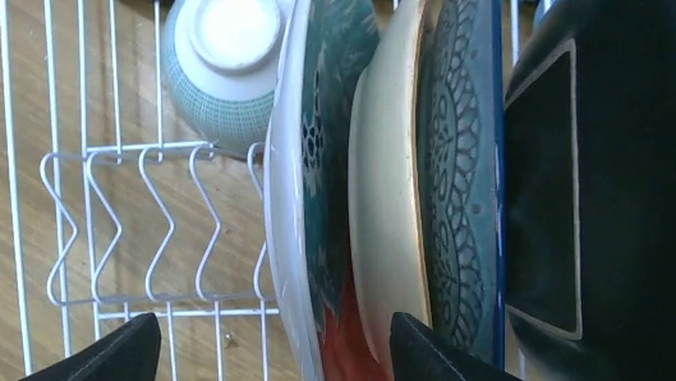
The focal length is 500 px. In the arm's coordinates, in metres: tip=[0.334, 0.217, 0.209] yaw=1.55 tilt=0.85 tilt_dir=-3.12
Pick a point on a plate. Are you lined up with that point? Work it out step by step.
Plate: at (461, 88)
Spot straight below the gripper: (299, 281)
Gap right in the image ≈ 0.052 m
Gap up in the image ≈ 0.064 m
Image right, in the arm's axes = (cos(yaw), sin(yaw)) = (cos(1.55), sin(1.55)) = (0.021, 1.000)
Image up, in the arm's axes = (-sin(yaw), cos(yaw)) = (-1.000, 0.021)
Move = gap right × image right + gap up × image up = 0.052 × (0.021, 1.000) + 0.064 × (-1.000, 0.021) = (-0.063, 0.053) m
Goal = tip + move = (0.334, 0.217) + (-0.063, 0.053) = (0.271, 0.270) m
Distance to move = √((-0.063)² + 0.053²) = 0.082 m
Lined up (within 0.02 m)? 0.082 ≥ 0.02, so no
